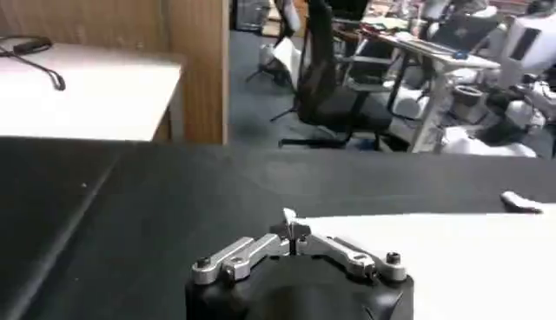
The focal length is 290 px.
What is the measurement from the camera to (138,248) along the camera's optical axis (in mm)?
302

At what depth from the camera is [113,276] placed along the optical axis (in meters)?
0.272

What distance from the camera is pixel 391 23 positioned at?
2028 millimetres

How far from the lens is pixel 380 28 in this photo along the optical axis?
2.002 m

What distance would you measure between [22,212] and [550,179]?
0.798 m

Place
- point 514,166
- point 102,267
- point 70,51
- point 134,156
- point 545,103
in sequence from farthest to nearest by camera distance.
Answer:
point 545,103, point 70,51, point 514,166, point 134,156, point 102,267

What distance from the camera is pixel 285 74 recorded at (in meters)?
3.508

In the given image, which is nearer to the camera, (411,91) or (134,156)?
(134,156)

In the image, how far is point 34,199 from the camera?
1.117 feet

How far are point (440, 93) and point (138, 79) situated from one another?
64.50 inches

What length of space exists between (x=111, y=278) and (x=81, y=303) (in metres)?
0.029

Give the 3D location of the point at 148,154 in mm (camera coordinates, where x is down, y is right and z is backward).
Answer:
(-9, -197, -445)

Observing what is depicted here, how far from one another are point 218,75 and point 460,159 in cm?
68.8

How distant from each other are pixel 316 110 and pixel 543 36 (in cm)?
126.7

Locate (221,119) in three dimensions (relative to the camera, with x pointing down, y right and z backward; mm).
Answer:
(-137, -182, -969)

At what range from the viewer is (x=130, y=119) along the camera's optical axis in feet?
1.811

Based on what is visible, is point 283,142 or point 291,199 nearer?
point 291,199

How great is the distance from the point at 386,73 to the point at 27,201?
4040mm

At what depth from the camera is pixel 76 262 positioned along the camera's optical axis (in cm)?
28.0

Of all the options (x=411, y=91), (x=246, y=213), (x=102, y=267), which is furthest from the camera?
(x=411, y=91)

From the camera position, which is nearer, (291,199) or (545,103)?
(291,199)

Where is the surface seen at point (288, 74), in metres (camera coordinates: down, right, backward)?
(-0.987, 0.148, -3.296)

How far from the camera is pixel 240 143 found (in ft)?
7.143
